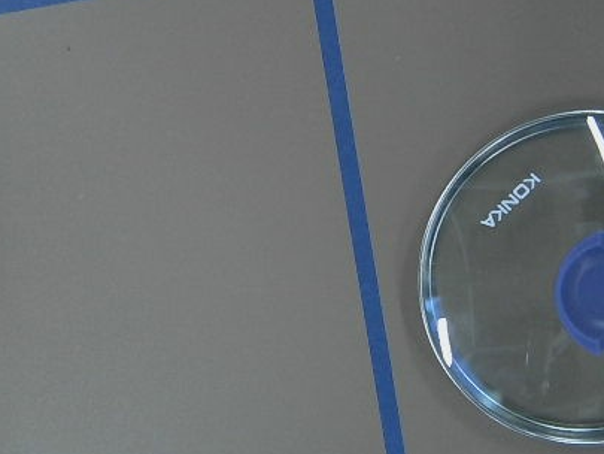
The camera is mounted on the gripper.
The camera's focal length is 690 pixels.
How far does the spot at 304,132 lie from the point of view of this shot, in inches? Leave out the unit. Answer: 14.5
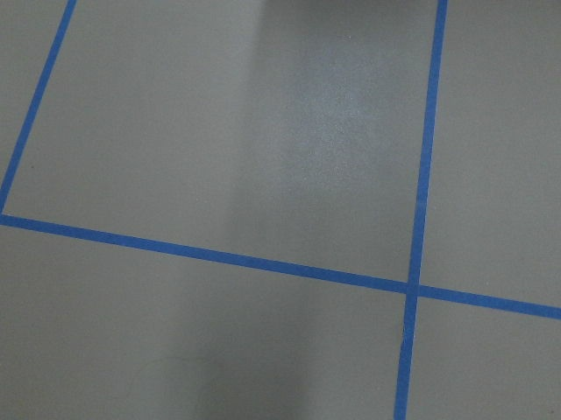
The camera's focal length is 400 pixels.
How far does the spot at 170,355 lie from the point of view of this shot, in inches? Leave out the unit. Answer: 14.0
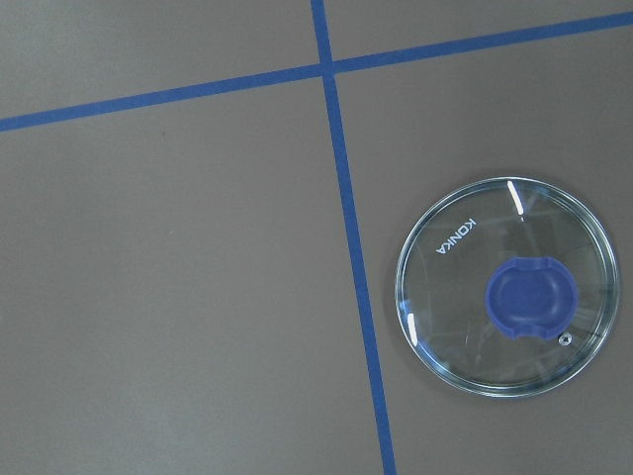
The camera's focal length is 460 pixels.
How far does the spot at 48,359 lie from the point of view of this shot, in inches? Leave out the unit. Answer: 15.3
